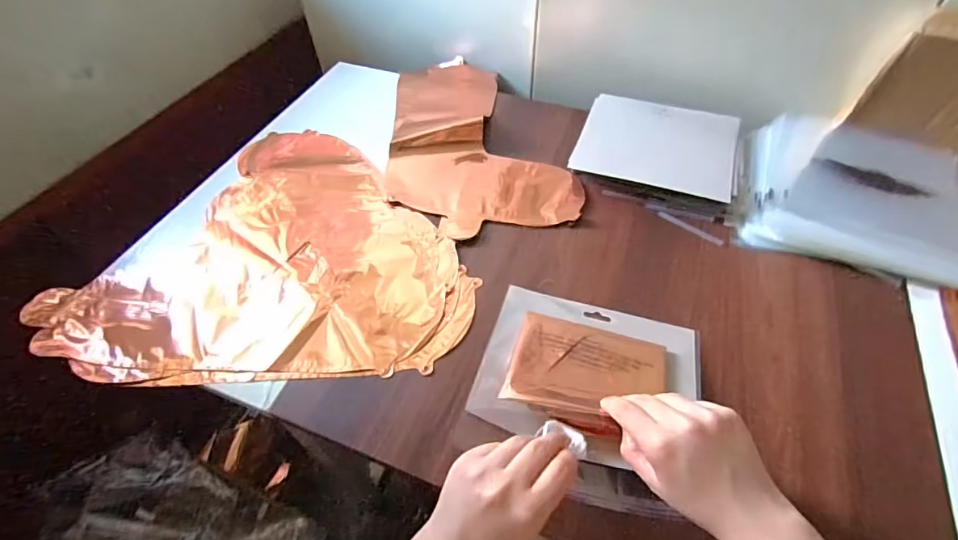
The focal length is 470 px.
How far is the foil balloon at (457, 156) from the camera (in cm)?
66.3
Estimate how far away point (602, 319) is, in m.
0.43
